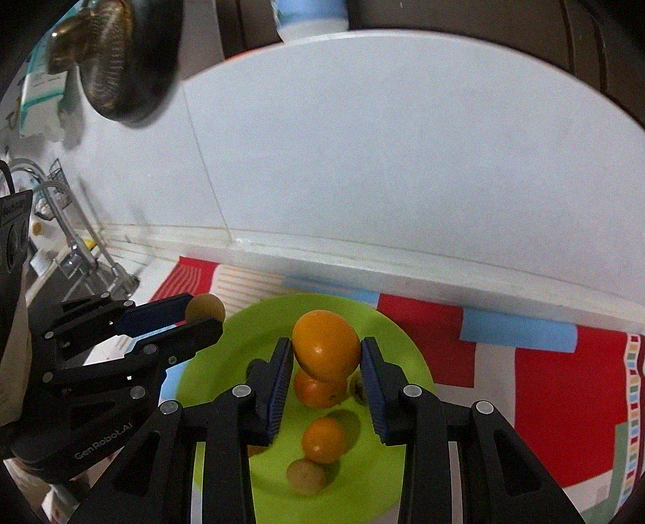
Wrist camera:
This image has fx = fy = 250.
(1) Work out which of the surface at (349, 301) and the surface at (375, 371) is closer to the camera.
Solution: surface at (375, 371)
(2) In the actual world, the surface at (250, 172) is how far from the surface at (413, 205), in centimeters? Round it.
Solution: 15
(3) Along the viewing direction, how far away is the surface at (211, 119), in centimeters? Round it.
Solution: 18
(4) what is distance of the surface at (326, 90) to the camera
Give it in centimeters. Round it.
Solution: 14
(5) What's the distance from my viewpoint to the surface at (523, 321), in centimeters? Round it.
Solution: 19
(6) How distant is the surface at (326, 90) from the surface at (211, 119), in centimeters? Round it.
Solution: 11
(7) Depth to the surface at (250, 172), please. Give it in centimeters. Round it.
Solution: 21
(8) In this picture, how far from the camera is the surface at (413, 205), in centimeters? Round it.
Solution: 19
